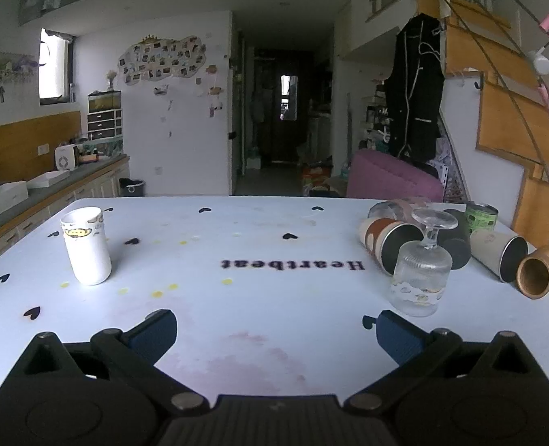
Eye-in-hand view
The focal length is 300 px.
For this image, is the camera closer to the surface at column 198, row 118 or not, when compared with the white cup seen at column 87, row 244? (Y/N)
N
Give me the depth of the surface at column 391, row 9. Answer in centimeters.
124.8 centimeters
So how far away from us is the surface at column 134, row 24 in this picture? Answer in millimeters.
2357 millimeters
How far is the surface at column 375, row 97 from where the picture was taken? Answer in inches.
77.1 inches
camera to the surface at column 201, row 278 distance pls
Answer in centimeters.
41.2 centimeters
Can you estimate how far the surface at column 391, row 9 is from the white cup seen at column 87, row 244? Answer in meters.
1.737 meters
